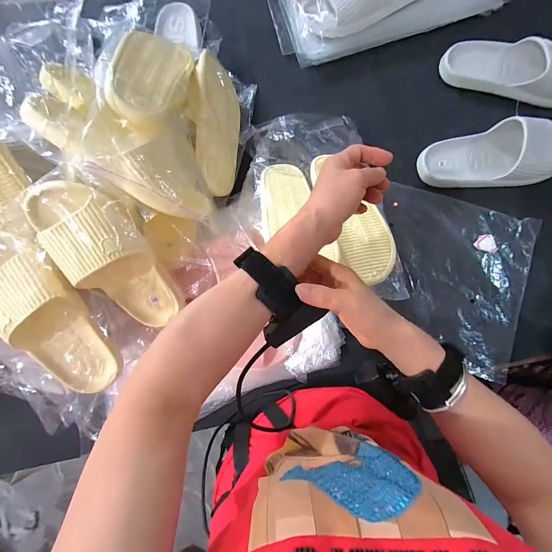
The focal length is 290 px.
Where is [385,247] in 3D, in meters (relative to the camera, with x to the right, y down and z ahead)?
(0.174, -0.046, 0.462)

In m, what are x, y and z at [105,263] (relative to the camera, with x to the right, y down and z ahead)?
(-0.218, -0.016, 0.371)

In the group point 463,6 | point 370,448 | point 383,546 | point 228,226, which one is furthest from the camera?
point 463,6

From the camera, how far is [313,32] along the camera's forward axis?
0.561 metres

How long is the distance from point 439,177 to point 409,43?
293 mm

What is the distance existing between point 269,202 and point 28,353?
400 mm

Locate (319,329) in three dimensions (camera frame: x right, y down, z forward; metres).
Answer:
(0.072, 0.090, 0.488)

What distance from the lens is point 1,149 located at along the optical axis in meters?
0.373

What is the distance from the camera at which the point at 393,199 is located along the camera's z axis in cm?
54.0

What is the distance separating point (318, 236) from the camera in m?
0.265

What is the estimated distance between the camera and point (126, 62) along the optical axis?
400 millimetres

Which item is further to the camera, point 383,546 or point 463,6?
point 463,6

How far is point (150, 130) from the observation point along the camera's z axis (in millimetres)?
388

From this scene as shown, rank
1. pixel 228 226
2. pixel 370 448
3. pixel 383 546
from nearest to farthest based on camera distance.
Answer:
pixel 383 546
pixel 370 448
pixel 228 226

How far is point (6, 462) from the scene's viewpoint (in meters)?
0.613

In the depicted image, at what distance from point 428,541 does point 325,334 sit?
1.086ft

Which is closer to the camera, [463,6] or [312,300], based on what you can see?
[312,300]

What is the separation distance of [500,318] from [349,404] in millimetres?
325

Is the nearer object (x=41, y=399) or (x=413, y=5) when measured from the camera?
(x=41, y=399)

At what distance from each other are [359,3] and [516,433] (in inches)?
27.75

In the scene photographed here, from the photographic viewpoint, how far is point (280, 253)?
24.9cm

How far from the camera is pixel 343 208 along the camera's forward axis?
268 mm

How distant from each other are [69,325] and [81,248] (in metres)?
0.114
